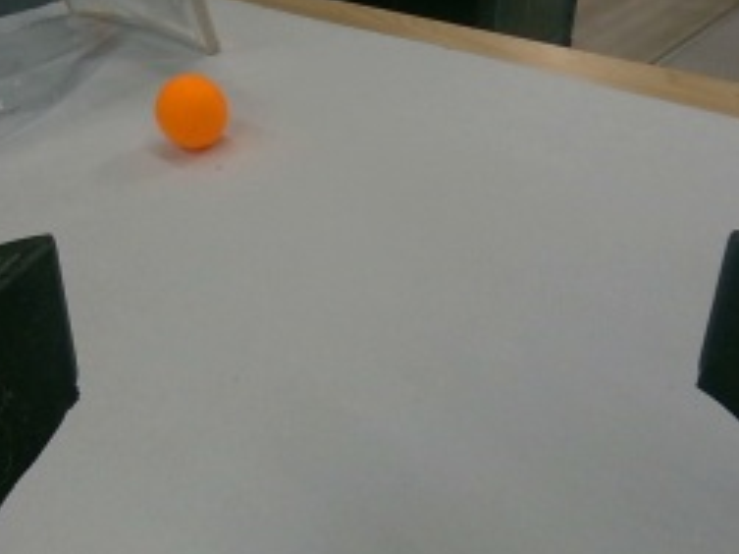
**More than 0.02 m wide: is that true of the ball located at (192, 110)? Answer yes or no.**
yes

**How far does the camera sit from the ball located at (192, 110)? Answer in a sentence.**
From the viewpoint of this photo, the ball located at (192, 110) is 35 cm away.

